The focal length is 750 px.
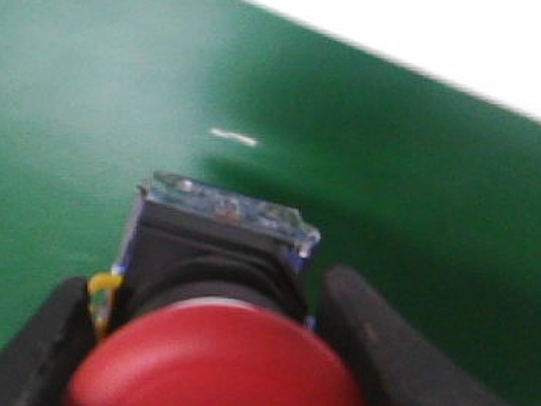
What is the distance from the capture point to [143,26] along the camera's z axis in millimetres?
193

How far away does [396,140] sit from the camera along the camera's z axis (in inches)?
7.73

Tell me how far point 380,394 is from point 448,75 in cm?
19.6

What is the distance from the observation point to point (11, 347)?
3.57 inches

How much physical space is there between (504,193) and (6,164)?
0.130 meters

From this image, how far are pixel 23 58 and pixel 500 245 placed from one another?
0.133 m

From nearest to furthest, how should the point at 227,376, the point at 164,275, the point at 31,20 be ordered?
the point at 227,376, the point at 164,275, the point at 31,20

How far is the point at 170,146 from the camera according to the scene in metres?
0.198

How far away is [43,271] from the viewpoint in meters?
0.205

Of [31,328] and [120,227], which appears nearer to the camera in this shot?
[31,328]

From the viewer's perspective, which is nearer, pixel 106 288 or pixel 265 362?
pixel 265 362

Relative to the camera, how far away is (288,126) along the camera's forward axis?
197mm

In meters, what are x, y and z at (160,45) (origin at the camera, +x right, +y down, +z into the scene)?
(-0.029, -0.041, 0.194)

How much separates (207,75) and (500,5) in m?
0.120

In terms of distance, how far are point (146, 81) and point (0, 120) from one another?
41 mm

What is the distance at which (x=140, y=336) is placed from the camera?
0.084 metres

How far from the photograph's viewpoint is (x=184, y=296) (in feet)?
0.321

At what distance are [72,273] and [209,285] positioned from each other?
11.4 cm

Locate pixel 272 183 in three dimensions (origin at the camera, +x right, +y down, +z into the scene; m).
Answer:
(0.000, -0.005, 0.199)

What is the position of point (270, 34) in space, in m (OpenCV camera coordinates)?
(0.000, -0.043, 0.193)

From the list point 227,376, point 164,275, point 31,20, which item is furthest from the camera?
point 31,20

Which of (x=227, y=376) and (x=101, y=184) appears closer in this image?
(x=227, y=376)

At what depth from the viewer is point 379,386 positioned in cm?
8.6
